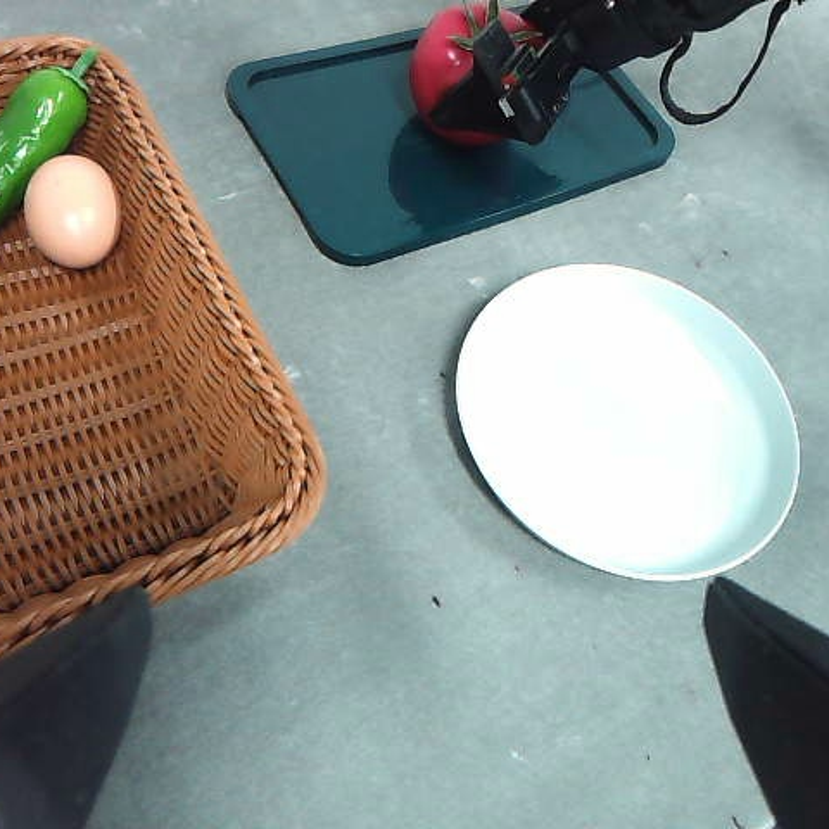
1. Find how much the tomato seen at (442, 61) is above or below the end effector axis, per the wrist camera.
Options: down by 10.3 cm | up by 10.3 cm
up by 10.3 cm
2. To get the tool pointing straight at the green pepper seen at (44, 116), which way do I go and by how much?
Options: left by 18.7 cm and up by 7.3 cm | left by 18.7 cm and down by 7.3 cm | right by 18.7 cm and up by 7.3 cm | right by 18.7 cm and down by 7.3 cm
left by 18.7 cm and up by 7.3 cm
3. State the lateral offset of the egg seen at (69, 202) with respect to the gripper tips.
Options: left by 17.0 cm | right by 17.0 cm
left by 17.0 cm
4. In gripper-forward terms, how far away is the wicker basket seen at (90, 432) from the tips?
Options: 11.6 cm | 22.9 cm
22.9 cm
5. what's the side-to-side gap from the fingers to the dark tray seen at (377, 189)
Options: right by 3.4 cm | left by 3.4 cm
left by 3.4 cm
6. What up/down adjustment of the end effector, in its own frame, centers it on the egg seen at (69, 202)?
Options: up by 3.5 cm | down by 3.5 cm
up by 3.5 cm
